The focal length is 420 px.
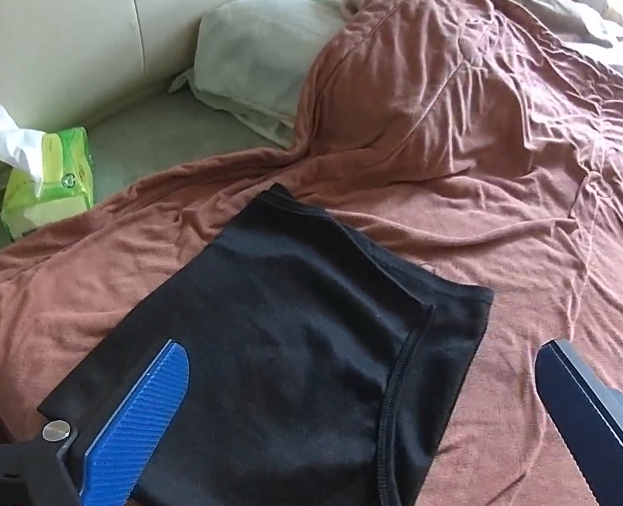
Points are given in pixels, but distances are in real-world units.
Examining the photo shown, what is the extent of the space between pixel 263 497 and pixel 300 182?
29.9 centimetres

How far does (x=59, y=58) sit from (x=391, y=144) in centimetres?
37.5

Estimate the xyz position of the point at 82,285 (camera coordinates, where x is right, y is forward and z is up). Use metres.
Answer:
(-0.196, 0.318, -0.031)

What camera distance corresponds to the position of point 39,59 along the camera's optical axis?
32.8 centimetres

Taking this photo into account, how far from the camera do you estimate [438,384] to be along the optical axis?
29.0cm

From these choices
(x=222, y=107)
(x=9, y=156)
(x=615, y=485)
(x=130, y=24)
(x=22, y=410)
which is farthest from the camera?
(x=222, y=107)

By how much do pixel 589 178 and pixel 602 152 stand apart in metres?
0.098

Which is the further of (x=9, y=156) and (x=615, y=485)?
(x=9, y=156)

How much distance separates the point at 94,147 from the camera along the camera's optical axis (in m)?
0.459

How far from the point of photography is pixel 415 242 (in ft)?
1.289

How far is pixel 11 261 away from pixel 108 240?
101mm

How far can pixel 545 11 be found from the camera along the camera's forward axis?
2.471 feet

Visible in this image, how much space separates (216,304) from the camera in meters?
0.315

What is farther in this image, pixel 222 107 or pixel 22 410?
pixel 222 107

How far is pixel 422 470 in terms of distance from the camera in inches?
9.68

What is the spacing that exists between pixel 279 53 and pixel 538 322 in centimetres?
40.8

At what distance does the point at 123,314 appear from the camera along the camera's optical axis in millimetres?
306

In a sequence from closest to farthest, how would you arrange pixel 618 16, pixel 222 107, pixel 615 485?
pixel 615 485 < pixel 222 107 < pixel 618 16

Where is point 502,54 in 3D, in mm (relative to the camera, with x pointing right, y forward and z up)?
(306, 572, 320)

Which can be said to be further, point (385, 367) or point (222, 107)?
point (222, 107)

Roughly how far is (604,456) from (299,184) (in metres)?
0.381

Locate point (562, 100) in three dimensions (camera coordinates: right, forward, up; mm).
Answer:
(471, 650, 285)

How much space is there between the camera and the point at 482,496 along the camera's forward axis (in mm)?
238
